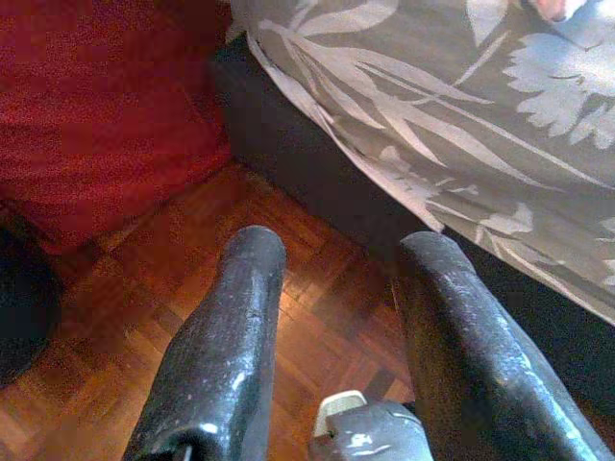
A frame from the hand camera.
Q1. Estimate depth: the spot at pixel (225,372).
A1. around 5.6 centimeters

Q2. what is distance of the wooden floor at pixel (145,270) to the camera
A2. around 56.1 centimeters

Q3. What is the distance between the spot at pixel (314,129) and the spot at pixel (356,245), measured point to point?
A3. around 23.7 centimeters

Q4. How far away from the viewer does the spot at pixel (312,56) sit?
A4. around 32.3 centimeters

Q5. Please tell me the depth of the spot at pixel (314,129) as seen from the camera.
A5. around 39.1 centimeters

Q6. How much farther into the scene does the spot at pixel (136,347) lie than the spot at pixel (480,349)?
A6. around 46.0 centimeters

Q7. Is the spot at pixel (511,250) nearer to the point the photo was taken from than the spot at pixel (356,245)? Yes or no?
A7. yes

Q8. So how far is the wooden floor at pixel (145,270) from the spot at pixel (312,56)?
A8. around 39.7 centimeters

